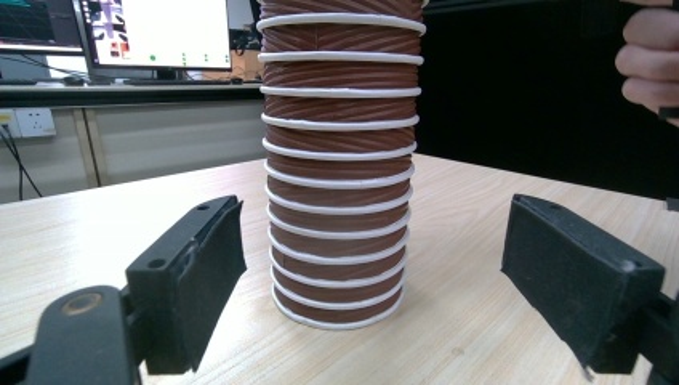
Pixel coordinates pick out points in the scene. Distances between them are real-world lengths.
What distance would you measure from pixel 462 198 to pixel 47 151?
1338 mm

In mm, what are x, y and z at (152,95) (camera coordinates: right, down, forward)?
(-682, -356, 1262)

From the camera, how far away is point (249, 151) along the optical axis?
1640mm

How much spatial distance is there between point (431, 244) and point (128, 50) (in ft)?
5.502

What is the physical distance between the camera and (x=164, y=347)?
0.067 meters

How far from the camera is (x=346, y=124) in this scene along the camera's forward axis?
160 mm

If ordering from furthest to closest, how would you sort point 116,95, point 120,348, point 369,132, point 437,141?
1. point 116,95
2. point 437,141
3. point 369,132
4. point 120,348

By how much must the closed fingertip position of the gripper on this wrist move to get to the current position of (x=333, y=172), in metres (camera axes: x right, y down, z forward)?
(-0.012, -0.017, 0.055)

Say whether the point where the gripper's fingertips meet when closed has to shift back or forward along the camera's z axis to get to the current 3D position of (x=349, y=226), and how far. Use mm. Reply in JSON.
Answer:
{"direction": "forward", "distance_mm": 64}

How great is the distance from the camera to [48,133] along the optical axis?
1.117m

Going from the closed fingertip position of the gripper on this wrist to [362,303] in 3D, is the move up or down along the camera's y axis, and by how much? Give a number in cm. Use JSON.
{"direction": "down", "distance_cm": 5.4}

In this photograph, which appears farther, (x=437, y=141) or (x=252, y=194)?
(x=437, y=141)

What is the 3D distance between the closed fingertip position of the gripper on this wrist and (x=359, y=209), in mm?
61

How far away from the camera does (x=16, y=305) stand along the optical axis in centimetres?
21.3

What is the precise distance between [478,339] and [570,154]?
0.638m

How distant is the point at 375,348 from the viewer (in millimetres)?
182

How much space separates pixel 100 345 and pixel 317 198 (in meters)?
0.127

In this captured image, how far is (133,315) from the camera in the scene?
6.5 centimetres

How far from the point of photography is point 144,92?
1236mm

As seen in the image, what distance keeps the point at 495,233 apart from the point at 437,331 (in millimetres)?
158

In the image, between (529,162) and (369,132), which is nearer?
(369,132)

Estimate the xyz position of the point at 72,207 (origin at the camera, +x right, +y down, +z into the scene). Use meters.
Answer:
(-0.284, 0.016, 0.367)

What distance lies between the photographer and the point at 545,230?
7.5cm

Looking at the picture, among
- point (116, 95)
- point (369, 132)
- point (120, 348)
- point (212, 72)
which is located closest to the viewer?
point (120, 348)

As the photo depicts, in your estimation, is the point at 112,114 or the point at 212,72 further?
the point at 212,72

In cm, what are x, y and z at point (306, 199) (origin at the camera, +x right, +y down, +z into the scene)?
(-1.7, 0.3, 17.6)

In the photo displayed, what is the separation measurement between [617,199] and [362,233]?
1.314 ft
